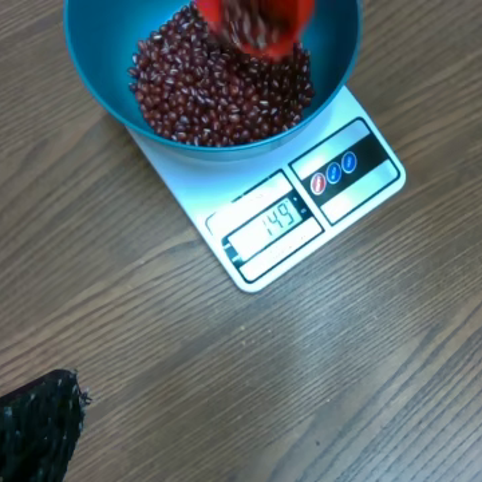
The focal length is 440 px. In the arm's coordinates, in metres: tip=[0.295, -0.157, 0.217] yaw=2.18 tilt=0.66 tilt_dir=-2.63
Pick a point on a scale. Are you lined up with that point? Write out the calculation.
Scale: at (293, 220)
Spot straight below the gripper: (270, 349)
Offset right in the image ≈ 0.014 m
Offset up in the image ≈ 0.092 m
Image right, in the arm's axes = (cos(yaw), sin(yaw)) = (cos(2.18), sin(2.18)) = (-0.572, 0.820)
Image up, in the arm's axes = (-sin(yaw), cos(yaw)) = (-0.820, -0.572)
Move = offset right × image right + offset up × image up = 0.014 × (-0.572, 0.820) + 0.092 × (-0.820, -0.572) = (-0.083, -0.041) m
New position = tip + move = (0.295, -0.157) + (-0.083, -0.041) = (0.212, -0.198) m
Distance to move = √((-0.083)² + (-0.041)²) = 0.093 m
Lined up (within 0.02 m)? 0.093 ≥ 0.02, so no
